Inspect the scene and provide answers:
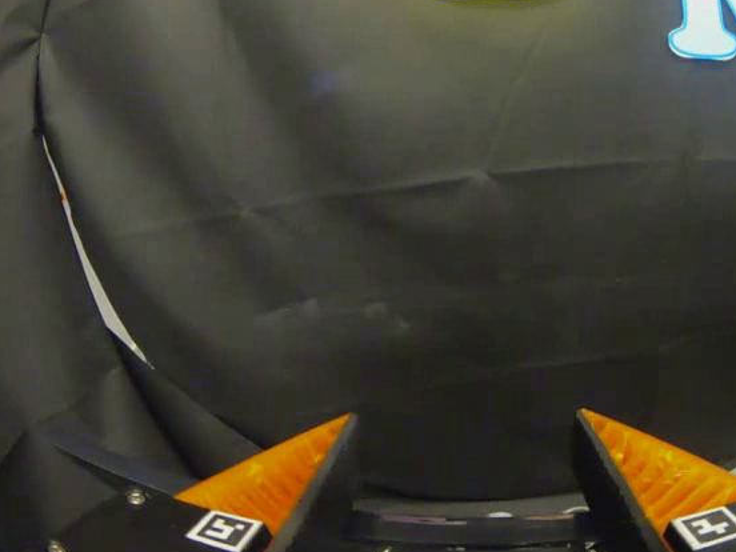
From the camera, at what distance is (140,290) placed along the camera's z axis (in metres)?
0.60

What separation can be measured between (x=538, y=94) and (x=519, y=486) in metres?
0.86

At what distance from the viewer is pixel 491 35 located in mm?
444

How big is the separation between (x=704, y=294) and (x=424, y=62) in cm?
59.2

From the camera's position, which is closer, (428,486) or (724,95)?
(724,95)

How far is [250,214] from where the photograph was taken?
1.891 feet

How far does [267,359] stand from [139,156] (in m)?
0.39

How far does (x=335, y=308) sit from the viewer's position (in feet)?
2.11

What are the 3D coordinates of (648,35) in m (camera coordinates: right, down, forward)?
(0.343, -0.363, 0.395)

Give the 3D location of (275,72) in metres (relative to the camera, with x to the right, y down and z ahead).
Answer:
(-0.132, -0.286, 0.491)

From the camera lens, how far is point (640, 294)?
1.881 ft

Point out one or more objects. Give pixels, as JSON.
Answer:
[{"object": "flat black angular block", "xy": [147, 551]}, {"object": "square black-and-white marker tag", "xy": [224, 531]}]

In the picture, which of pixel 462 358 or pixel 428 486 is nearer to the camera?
pixel 462 358

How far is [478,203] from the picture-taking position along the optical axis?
1.821 feet

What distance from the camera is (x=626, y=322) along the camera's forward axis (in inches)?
23.54

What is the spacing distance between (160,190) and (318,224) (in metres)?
0.23

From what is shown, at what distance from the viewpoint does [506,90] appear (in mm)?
476

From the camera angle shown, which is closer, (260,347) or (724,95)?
(724,95)
